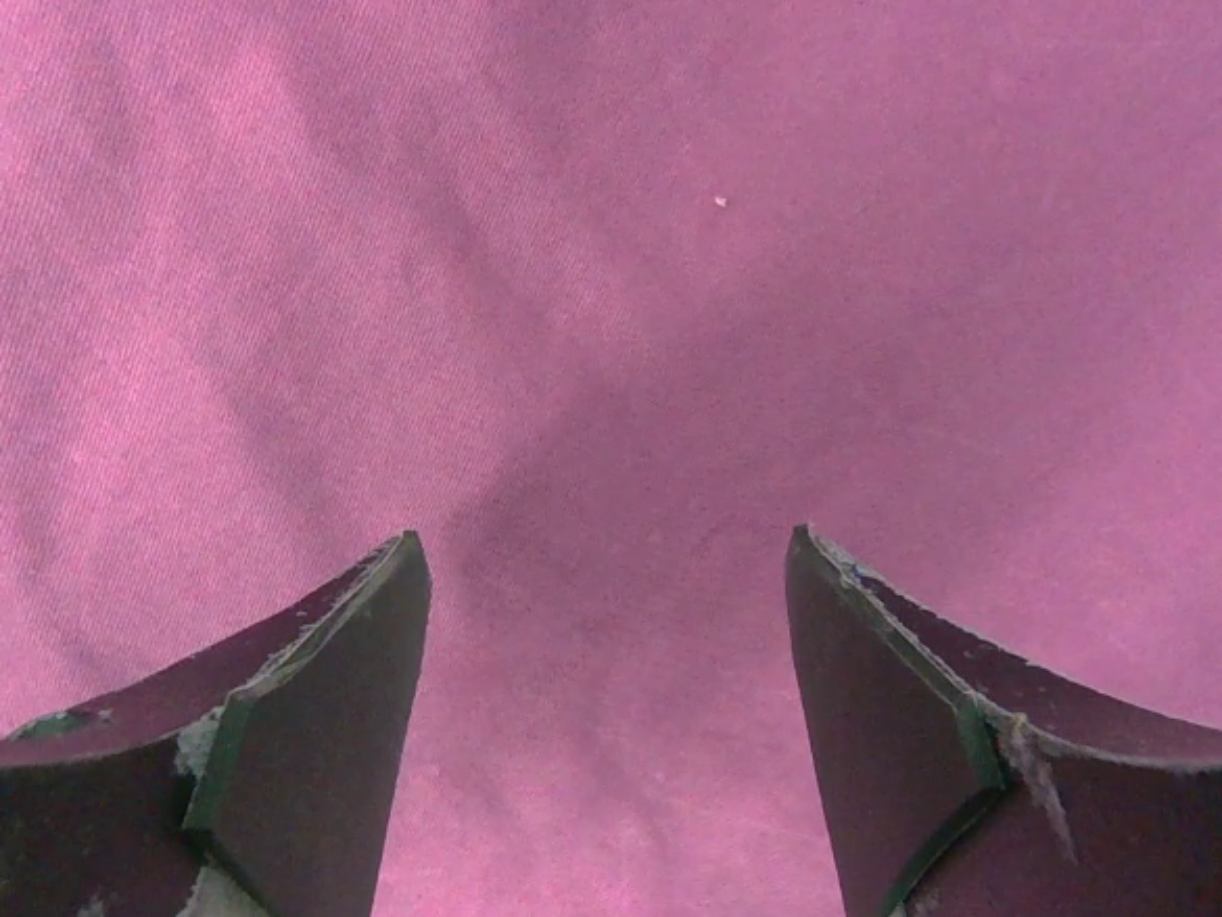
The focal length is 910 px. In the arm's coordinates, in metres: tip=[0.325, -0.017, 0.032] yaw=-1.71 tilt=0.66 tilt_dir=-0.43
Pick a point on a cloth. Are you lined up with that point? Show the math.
Cloth: at (596, 260)
Spot straight below the gripper: (579, 511)
Gap right in the picture ≈ 0.003 m
Gap up in the picture ≈ 0.047 m
Picture right, in the arm's axes = (cos(yaw), sin(yaw)) = (cos(-1.71), sin(-1.71)) = (-0.139, -0.990)
Picture up, in the arm's axes = (-sin(yaw), cos(yaw)) = (0.990, -0.139)
Move = gap right × picture right + gap up × picture up = 0.003 × (-0.139, -0.990) + 0.047 × (0.990, -0.139) = (0.046, -0.010) m
Goal = tip + move = (0.325, -0.017) + (0.046, -0.010) = (0.371, -0.027) m
Distance to move = √(0.046² + (-0.010)²) = 0.047 m
Lined up (within 0.02 m)? 0.047 ≥ 0.02, so no
